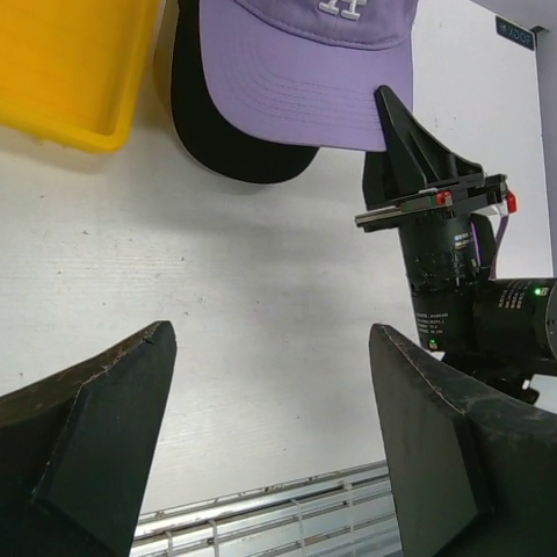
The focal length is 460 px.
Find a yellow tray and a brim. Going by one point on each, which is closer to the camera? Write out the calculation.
Yellow tray: pixel (49, 69), depth ~ 41.6 cm
Brim: pixel (287, 87), depth ~ 30.1 cm
Compare the depths: 30.1 < 41.6
Answer: brim
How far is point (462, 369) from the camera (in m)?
0.36
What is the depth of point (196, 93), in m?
0.41
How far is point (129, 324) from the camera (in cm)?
43.6
